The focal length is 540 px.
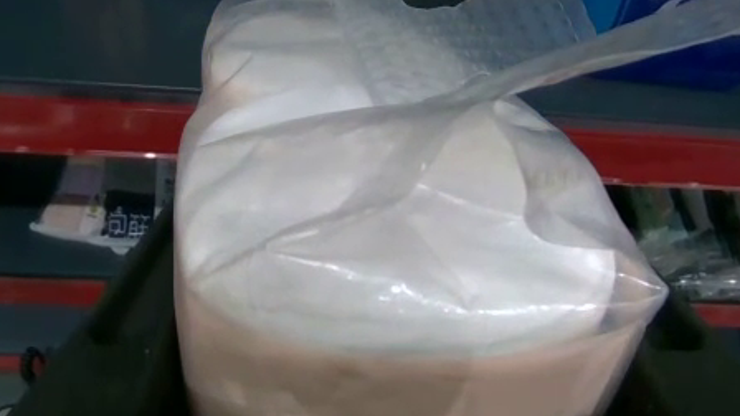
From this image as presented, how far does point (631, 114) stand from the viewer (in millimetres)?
371

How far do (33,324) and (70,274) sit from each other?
1.366 feet

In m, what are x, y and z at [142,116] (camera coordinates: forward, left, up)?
(0.320, 0.138, 0.056)

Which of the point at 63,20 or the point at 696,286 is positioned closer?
the point at 63,20

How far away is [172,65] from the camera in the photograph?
0.331 meters

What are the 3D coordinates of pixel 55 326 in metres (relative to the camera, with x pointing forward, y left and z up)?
(0.987, 0.599, -0.226)

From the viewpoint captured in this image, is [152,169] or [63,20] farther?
[152,169]

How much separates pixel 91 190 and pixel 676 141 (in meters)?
0.648

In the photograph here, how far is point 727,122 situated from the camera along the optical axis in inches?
14.98

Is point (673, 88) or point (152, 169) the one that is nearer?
point (673, 88)

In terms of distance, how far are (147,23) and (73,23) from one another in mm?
47

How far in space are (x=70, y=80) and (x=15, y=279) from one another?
1.572 feet

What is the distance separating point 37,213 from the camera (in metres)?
0.692

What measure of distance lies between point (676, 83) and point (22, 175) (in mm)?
746

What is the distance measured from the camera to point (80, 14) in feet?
1.105

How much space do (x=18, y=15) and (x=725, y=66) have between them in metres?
0.454

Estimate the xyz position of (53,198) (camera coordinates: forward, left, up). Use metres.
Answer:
(0.682, 0.416, 0.012)

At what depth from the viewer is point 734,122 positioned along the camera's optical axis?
1.251ft

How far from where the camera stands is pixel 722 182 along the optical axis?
0.403m

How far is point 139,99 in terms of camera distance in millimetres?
318

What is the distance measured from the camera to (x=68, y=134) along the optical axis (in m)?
0.325
